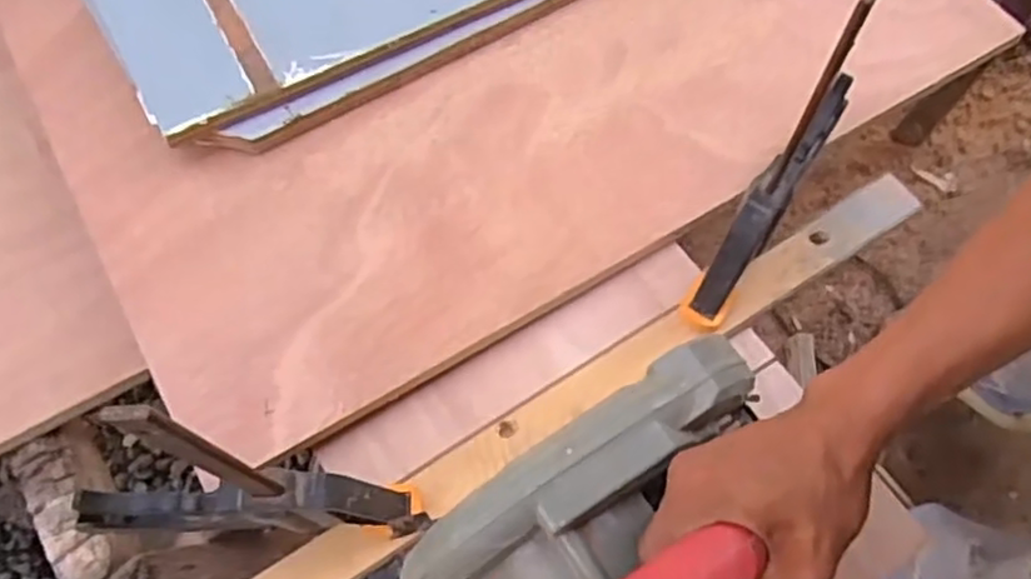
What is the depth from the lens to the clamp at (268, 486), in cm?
49.2
